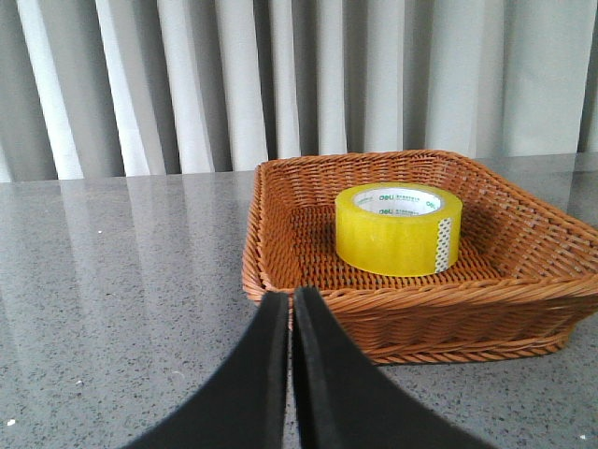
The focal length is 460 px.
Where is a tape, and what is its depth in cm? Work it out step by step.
Location: (397, 228)
Endpoints: (336, 229), (459, 229)
Span in the image = 459 - 336 = 123 px
Physical span ~ 10.6 cm
Depth = focal length * physical span / span in the image = 460 * 10.6 / 123 = 39.6 cm
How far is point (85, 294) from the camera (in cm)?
41.2
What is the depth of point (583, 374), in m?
0.289
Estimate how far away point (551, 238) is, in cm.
34.9
